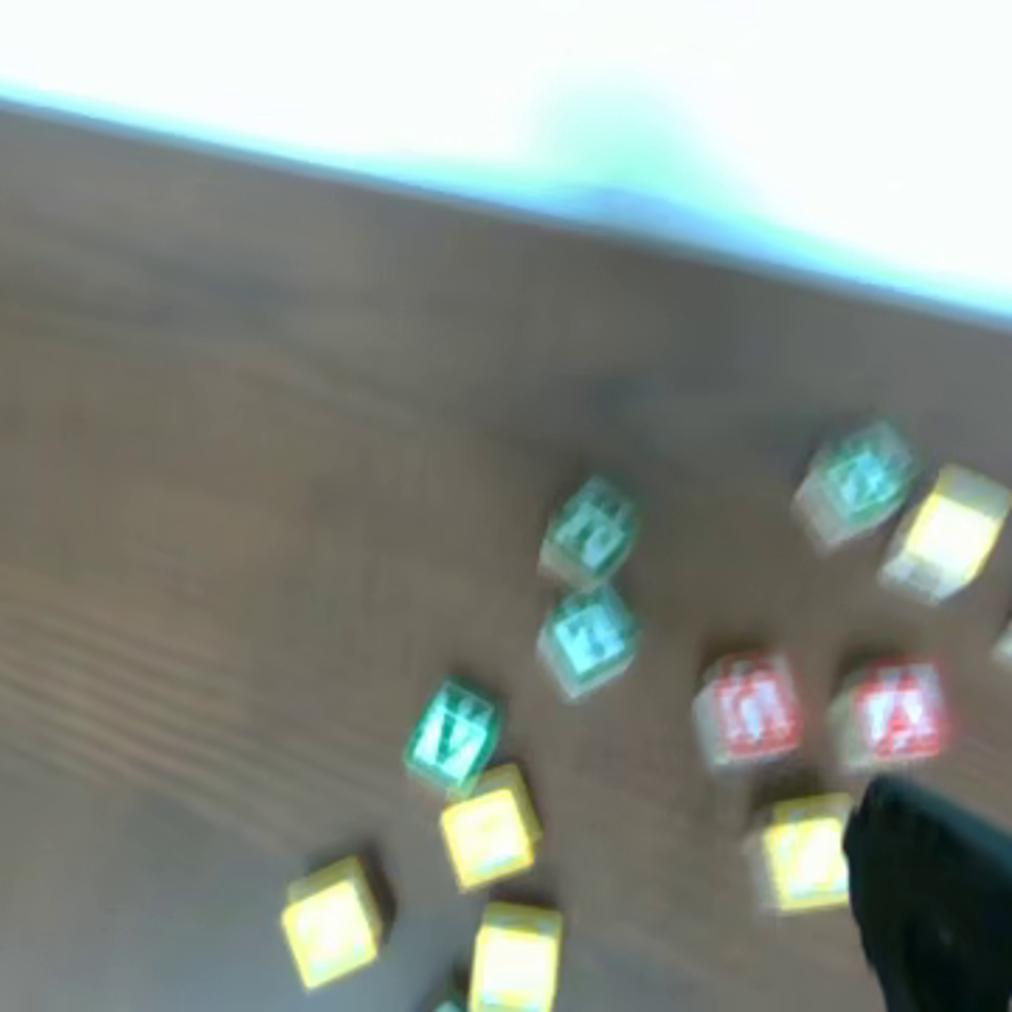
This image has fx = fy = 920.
Operator: Going to the yellow cube at x=333, y=915 after the green-topped cube at x=588, y=538, would the gripper head left or right?
Robot: left
Operator: Reading the image from its right edge, does the yellow cube at x=333, y=915 come later than the yellow-topped end cube at x=490, y=825?
Robot: yes
Operator: Sliding a ruler held flat across the picture from its bottom edge upward, which of the yellow cube at x=333, y=915 or the green-topped cube at x=588, y=538 does the ruler reach first?
Robot: the yellow cube
